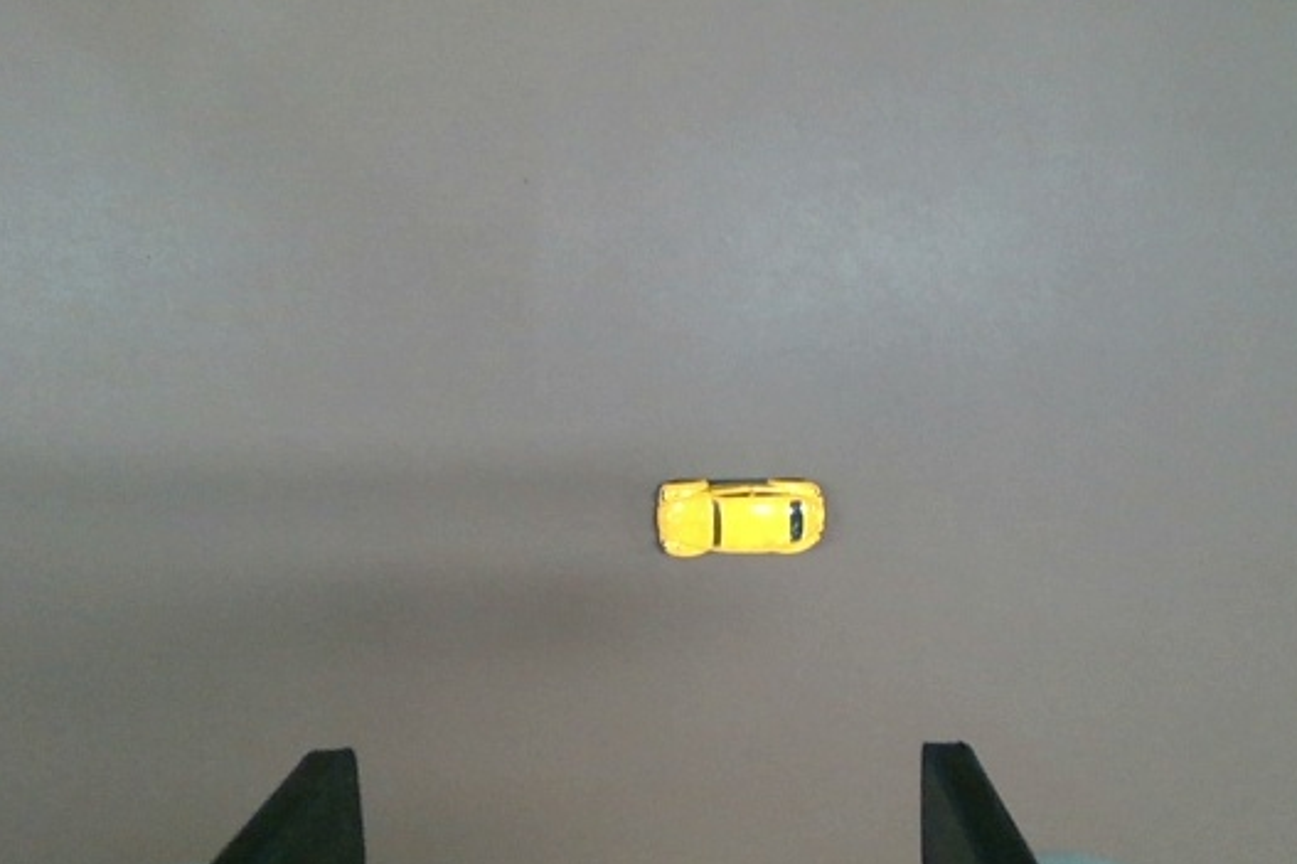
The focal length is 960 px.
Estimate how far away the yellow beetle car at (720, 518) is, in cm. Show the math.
True size: about 10.9 cm
Edge pixels: (655, 520), (825, 516)
Size in the image = sqrt((825 - 655)^2 + (520 - 516)^2) = 170 px
Depth = focal length * true size / size in the image = 960 * 10.9 / 170 = 61.6 cm
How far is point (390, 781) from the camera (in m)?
0.639
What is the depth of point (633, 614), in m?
0.633
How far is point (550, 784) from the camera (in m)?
0.641
